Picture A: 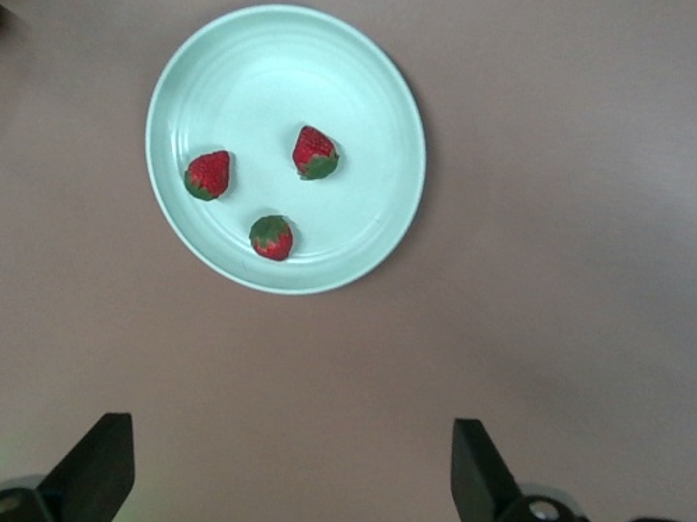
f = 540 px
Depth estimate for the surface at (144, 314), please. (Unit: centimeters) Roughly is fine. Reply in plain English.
The camera is 46cm from the surface at (144, 314).
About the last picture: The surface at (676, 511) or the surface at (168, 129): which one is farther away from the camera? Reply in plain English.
Probably the surface at (676, 511).
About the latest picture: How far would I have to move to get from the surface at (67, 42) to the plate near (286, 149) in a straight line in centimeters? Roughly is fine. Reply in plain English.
They're about 18cm apart.
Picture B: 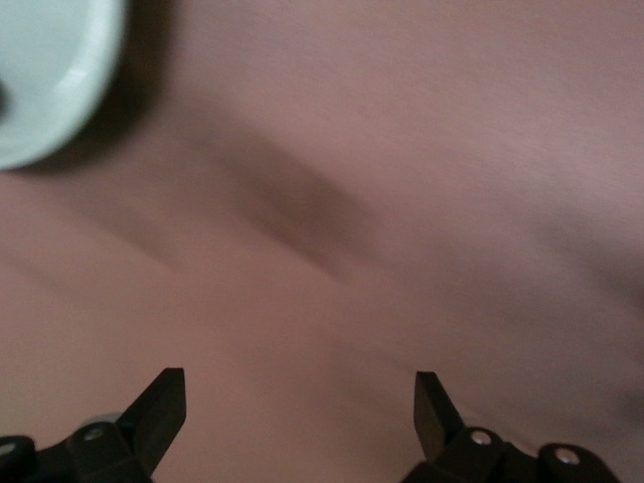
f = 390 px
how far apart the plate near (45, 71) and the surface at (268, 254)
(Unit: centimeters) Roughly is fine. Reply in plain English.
Looks like 14cm.
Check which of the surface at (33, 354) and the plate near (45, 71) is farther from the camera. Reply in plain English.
The surface at (33, 354) is further.
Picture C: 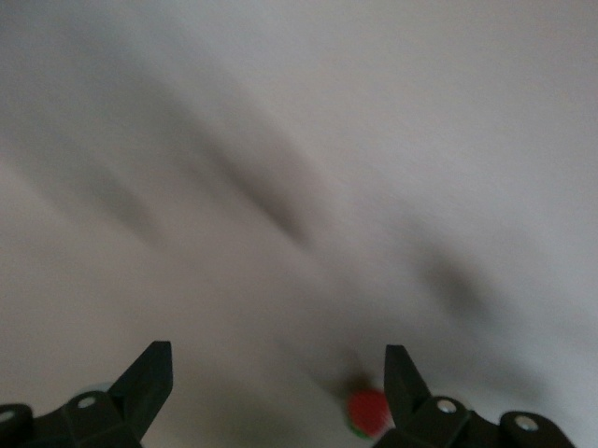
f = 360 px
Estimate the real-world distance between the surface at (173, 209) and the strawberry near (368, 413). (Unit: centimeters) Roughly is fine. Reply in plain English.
Estimated: 19cm.
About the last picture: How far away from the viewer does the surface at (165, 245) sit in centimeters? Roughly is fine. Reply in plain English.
The depth is 23cm.
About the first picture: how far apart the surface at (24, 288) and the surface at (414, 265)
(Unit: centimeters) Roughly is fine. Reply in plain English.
Straight line: 35cm.
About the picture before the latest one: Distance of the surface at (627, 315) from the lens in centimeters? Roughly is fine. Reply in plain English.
It's about 21cm away.
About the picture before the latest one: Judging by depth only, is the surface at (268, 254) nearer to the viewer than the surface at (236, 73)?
no
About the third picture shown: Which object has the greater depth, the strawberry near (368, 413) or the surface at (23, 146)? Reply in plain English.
The strawberry near (368, 413), it's more distant.
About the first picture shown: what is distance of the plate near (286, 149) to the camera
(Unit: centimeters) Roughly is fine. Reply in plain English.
39cm.
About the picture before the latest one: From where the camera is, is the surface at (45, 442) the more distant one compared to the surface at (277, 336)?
yes
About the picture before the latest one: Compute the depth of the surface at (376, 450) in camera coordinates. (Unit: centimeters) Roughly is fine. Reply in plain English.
That's 27cm.
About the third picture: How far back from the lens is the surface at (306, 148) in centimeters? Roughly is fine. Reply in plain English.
Looks like 21cm.
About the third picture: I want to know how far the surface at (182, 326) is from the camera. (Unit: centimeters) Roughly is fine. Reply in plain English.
Roughly 25cm.
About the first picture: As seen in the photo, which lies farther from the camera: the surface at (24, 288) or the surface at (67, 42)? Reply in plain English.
The more distant is the surface at (24, 288).
